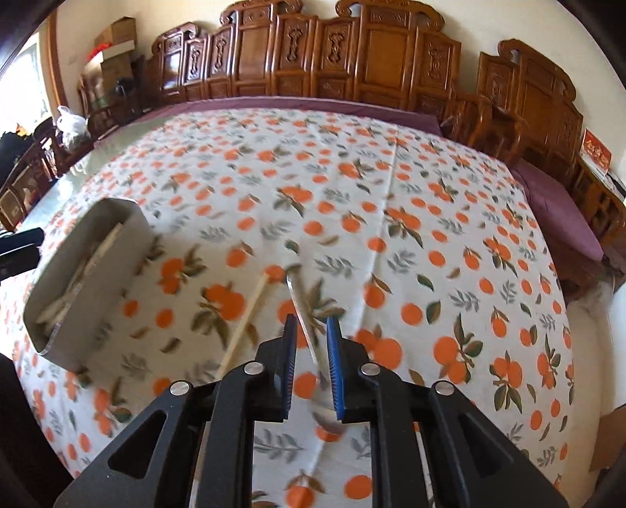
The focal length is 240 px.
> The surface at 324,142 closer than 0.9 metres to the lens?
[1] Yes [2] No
1
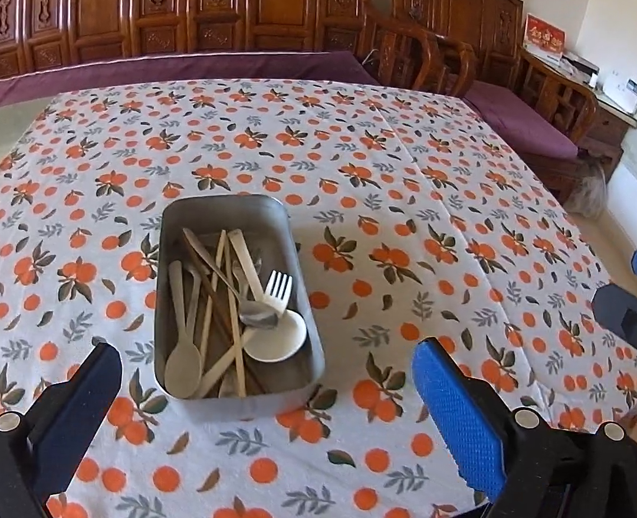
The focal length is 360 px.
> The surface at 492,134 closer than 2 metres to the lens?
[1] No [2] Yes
2
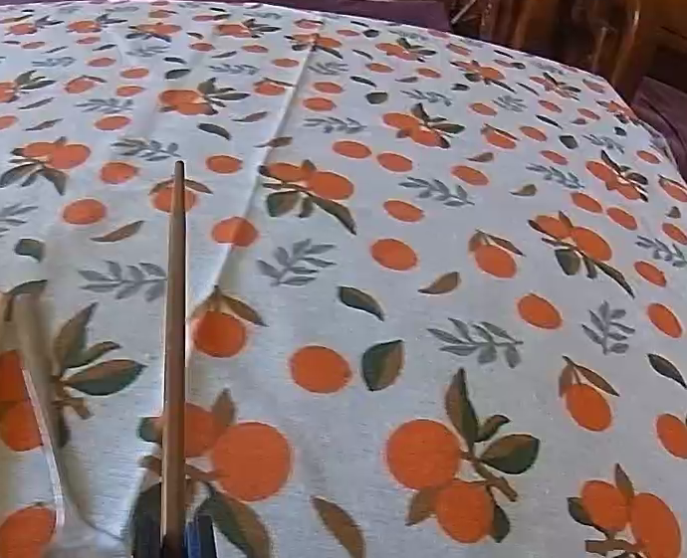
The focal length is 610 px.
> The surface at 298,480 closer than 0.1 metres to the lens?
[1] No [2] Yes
1
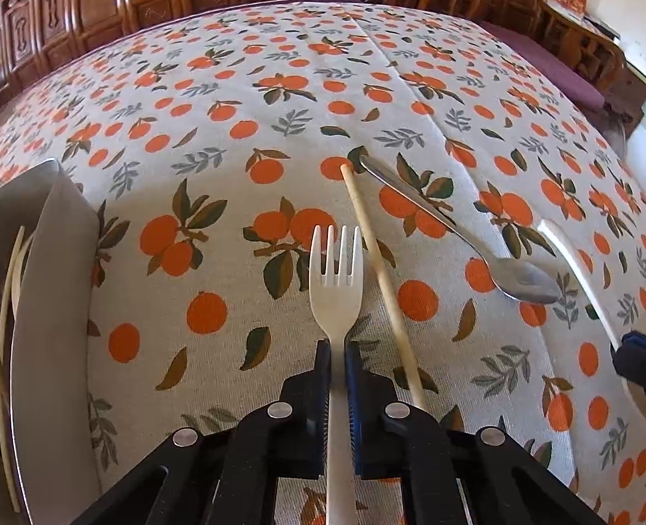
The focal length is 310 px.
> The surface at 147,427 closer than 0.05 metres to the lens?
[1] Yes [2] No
2
